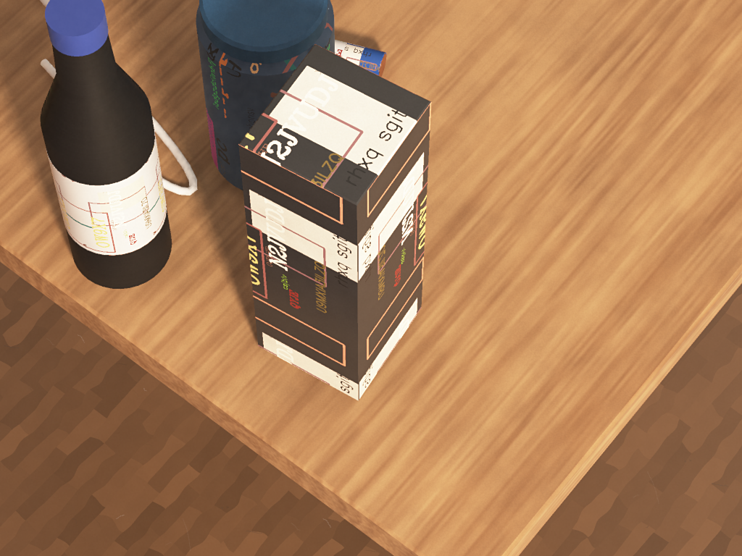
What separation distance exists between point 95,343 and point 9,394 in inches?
4.05

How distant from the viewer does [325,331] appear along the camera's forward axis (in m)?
1.139

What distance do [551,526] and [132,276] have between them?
0.933m

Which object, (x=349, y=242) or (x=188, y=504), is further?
(x=188, y=504)

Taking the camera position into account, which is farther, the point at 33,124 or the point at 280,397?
the point at 33,124

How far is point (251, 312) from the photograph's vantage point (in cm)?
121.9

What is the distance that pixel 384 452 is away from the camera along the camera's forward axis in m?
1.175

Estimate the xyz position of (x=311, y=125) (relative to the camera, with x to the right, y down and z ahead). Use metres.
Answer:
(-0.029, -0.075, 1.026)

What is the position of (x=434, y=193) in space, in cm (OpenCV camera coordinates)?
(3.9, -5.1, 126.0)

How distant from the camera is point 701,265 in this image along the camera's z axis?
123.6 centimetres

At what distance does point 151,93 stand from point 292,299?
0.753ft

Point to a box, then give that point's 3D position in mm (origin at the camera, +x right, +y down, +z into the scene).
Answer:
(336,218), at (-17, -30, 1026)

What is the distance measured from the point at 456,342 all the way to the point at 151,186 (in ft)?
0.661

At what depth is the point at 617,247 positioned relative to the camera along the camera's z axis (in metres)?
1.242

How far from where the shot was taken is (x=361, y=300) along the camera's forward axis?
3.588ft

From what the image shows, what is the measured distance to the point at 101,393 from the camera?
6.987ft

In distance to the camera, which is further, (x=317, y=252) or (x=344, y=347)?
(x=344, y=347)

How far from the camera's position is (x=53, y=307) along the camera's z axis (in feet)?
7.150
